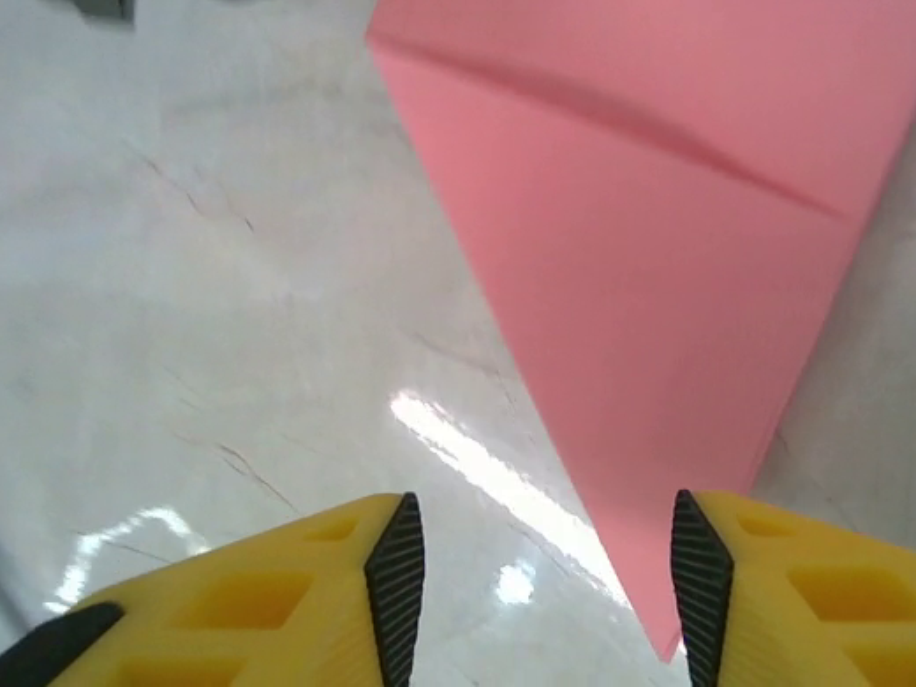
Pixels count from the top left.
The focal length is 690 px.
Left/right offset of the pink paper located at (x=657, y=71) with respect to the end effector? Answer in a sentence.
That's 2.2 centimeters to the right.
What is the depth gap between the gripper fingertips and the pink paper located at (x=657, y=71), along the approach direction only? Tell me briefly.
6.7 centimeters forward.
